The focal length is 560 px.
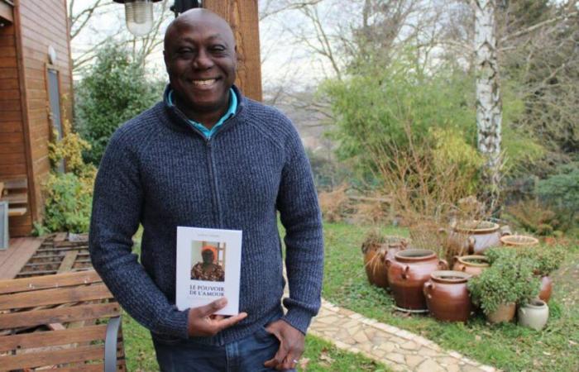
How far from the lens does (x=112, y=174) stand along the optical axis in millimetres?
1429

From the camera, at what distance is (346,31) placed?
1695 centimetres

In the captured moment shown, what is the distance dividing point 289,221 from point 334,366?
2.59 metres

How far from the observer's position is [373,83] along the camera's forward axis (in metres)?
10.7

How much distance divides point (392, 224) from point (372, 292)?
7.81ft

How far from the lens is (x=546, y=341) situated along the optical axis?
4.40m

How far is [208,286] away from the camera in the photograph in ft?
4.67

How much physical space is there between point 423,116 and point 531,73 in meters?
5.12

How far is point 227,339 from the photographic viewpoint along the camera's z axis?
4.88ft

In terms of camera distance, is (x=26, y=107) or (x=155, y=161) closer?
(x=155, y=161)

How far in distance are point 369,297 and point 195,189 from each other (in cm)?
446

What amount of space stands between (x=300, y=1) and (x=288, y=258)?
16615mm

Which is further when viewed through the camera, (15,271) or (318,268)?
(15,271)

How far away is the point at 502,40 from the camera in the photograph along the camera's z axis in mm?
11602

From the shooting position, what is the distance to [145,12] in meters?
4.43

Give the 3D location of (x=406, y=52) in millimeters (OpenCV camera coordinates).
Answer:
(2255, -2574, 10867)

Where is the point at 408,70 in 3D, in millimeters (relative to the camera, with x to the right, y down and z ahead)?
(2228, -2166, 10586)

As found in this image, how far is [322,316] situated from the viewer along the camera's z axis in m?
5.07

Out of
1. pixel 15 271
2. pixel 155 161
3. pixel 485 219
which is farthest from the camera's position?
pixel 485 219

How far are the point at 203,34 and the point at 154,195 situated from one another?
425mm

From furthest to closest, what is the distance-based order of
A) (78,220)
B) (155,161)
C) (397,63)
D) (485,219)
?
(397,63), (78,220), (485,219), (155,161)

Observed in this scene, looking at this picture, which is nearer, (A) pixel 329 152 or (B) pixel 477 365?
(B) pixel 477 365

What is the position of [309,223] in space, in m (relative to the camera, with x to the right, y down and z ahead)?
(0.06, 0.11, 1.58)
